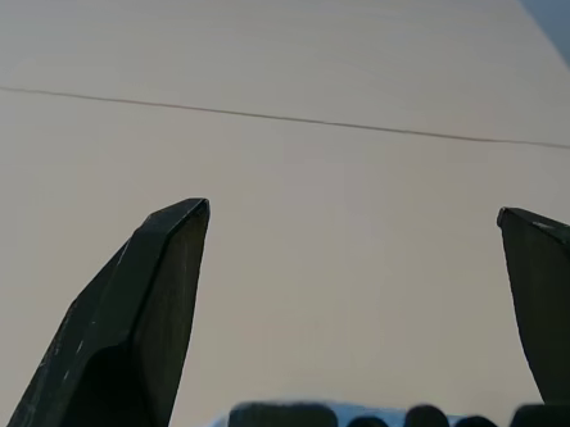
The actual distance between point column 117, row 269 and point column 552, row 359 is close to 0.081 m.
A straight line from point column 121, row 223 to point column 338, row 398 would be 0.166 m long.
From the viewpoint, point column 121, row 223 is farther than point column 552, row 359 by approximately 0.220 m.
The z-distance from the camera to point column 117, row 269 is 0.086 m.
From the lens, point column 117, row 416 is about 0.077 m away.
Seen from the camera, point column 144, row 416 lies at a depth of 0.084 m.
